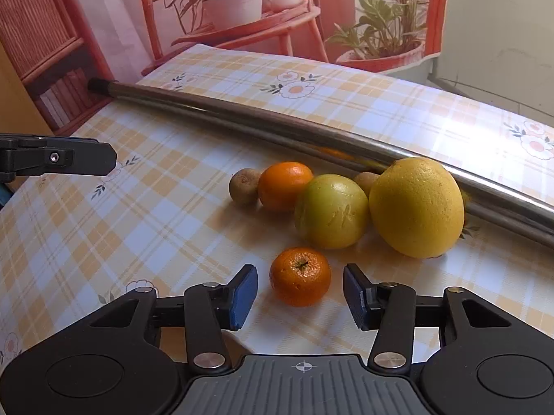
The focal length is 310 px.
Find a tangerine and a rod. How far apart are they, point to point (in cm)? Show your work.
Tangerine: pixel (299, 275), depth ≈ 16.1 cm
Rod: pixel (491, 201), depth ≈ 17.3 cm
Gap in the image plane ≈ 13.1 cm
Depth gap = 17.3 - 16.1 = 1.2 cm
Straight-line distance = sqrt(gap in the image plane^2 + depth gap^2) = sqrt(13.1^2 + 1.2^2) = 13.2 cm
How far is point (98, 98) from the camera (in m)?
0.56
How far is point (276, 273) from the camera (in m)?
0.17
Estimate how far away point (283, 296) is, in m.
0.16
